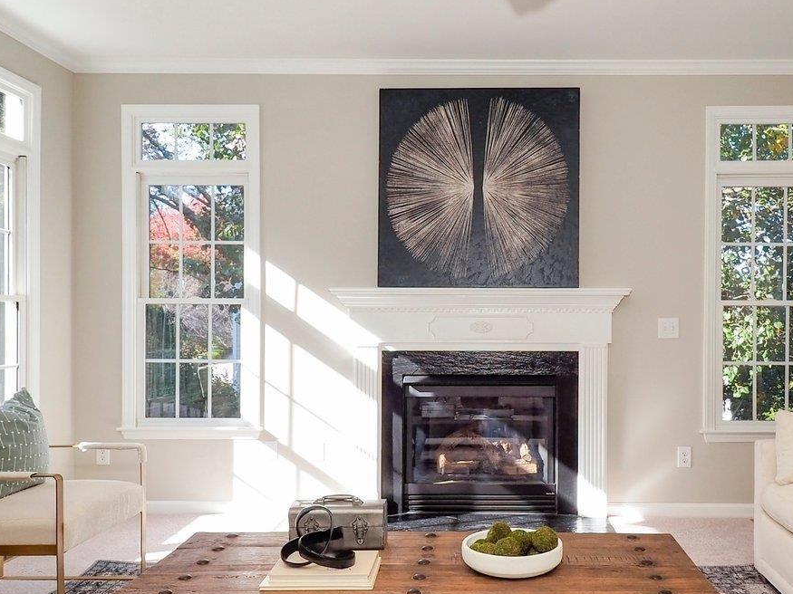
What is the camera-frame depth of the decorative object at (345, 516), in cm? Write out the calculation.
Edge pixels: (288, 518), (386, 525)
Physical span across the view ≈ 31.8 cm
Span in pixels = √((386 − 288)² + (525 − 518)²) = 98 px
Focal length ≈ 750 px
Depth = focal length × physical span ÷ span in pixels = 750 × 31.8 ÷ 98 = 243.4 cm
